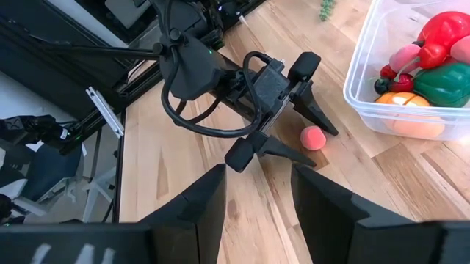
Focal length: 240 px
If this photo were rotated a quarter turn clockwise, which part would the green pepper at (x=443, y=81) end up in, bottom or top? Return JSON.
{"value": "bottom"}
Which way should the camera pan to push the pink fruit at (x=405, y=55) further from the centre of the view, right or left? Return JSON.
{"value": "left"}
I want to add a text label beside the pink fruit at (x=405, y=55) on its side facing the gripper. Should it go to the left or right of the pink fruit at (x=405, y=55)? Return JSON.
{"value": "left"}
